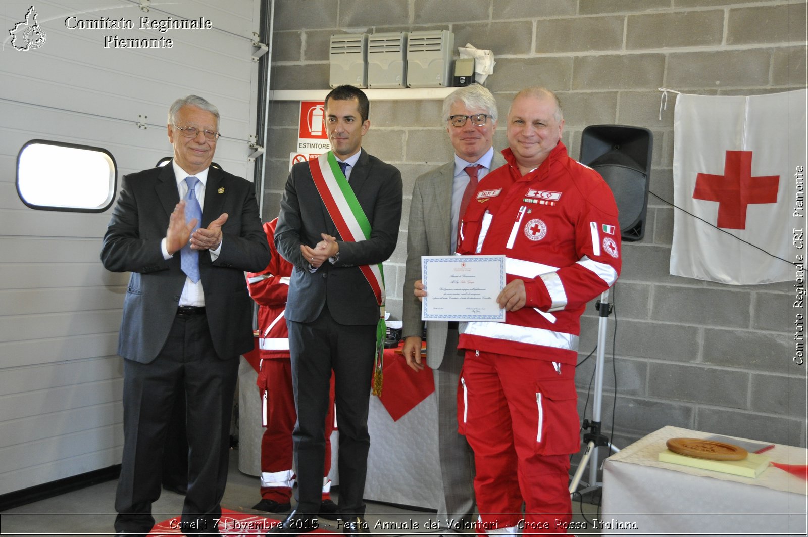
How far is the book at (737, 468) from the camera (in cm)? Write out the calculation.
Edge pixels: (662, 451), (766, 467)
True size ≈ 31.6 cm
Apparent size = √((766 - 662)² + (467 - 451)²) = 105 px
Focal length ≈ 690 px
Depth = focal length × true size / apparent size = 690 × 31.6 / 105 = 207.7 cm
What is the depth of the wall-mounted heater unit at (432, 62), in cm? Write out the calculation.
Edge pixels: (430, 30), (430, 88)
True size ≈ 36.2 cm
Apparent size = 88 - 30 = 58 px
Depth = focal length × true size / apparent size = 690 × 36.2 / 58 = 430.7 cm
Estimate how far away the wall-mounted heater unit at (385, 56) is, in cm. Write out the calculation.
Edge pixels: (387, 32), (387, 88)
True size ≈ 36.6 cm
Apparent size = 88 - 32 = 56 px
Depth = focal length × true size / apparent size = 690 × 36.6 / 56 = 451.0 cm
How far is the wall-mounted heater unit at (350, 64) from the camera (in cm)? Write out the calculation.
Edge pixels: (349, 33), (349, 84)
True size ≈ 34.4 cm
Apparent size = 84 - 33 = 51 px
Depth = focal length × true size / apparent size = 690 × 34.4 / 51 = 465.4 cm
